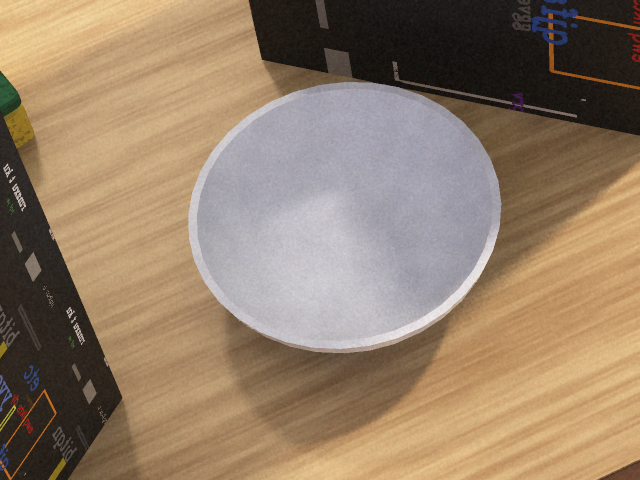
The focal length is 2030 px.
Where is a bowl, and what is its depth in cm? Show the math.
Location: (344, 216)
Opposite edges: (188, 217), (499, 217)
Span in the image = 499 − 188 = 311 px
Physical span ≈ 10.6 cm
Depth = focal length × physical span / span in the image = 2030 × 10.6 / 311 = 69.2 cm
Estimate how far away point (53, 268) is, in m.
0.613
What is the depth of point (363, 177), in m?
0.727
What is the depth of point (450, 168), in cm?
71.1
